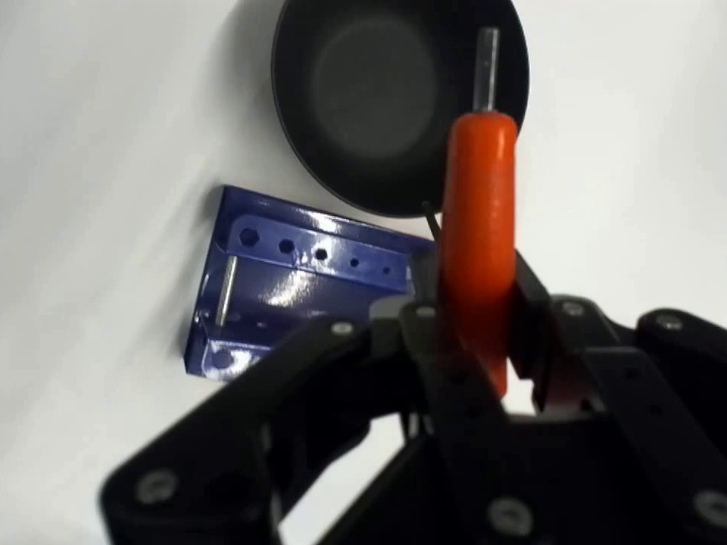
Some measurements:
Prompt: What's the range from the camera to the surface at (x=7, y=220) (cm)? Format: JSON
Response: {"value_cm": 33.7}

Prompt: Is the surface at (x=525, y=232) in front of the surface at (x=182, y=341), as seen from the camera? Format: JSON
Response: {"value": false}

Prompt: camera to the surface at (x=703, y=506) distance pls
Measure in cm. Format: JSON
Response: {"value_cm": 6.7}

Prompt: Quick one: the surface at (x=497, y=235) or the surface at (x=188, y=57), which is farther out from the camera? Format: JSON
Response: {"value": "surface at (x=188, y=57)"}

Prompt: depth of the surface at (x=552, y=35)
Measure in cm. Format: JSON
Response: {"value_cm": 45.8}

Prompt: How far is it from the surface at (x=552, y=35) over to the surface at (x=7, y=220) (cm)? Format: JSON
Response: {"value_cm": 42.1}

